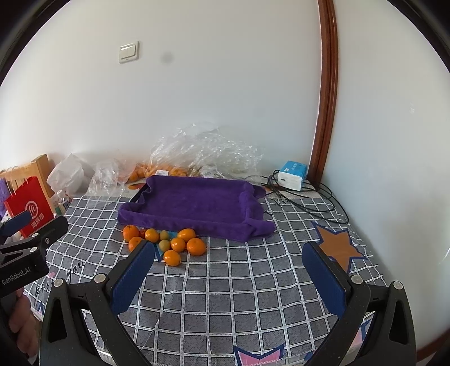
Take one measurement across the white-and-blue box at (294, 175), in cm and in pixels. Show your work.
Physical size ~ 9.3 cm
Edge pixels: (279, 170), (304, 179)
Size in pixels = sqrt((304 - 279)**2 + (179 - 170)**2) = 27 px
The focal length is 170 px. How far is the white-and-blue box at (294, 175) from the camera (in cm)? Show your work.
Depth = focal length * physical size / size in pixels = 170 * 9.3 / 27 = 58.6 cm
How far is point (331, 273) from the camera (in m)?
0.070
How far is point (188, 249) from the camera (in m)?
0.344
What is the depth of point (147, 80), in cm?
51.4
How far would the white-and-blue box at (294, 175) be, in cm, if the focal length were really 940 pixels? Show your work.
Depth = focal length * physical size / size in pixels = 940 * 9.3 / 27 = 323.8 cm
